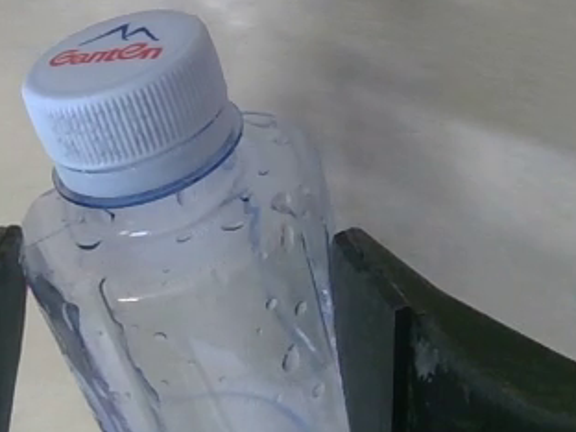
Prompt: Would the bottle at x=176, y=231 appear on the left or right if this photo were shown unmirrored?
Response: Left.

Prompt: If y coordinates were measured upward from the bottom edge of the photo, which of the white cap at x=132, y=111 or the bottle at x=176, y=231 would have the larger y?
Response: The white cap.

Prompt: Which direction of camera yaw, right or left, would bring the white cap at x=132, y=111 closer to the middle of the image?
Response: Left.

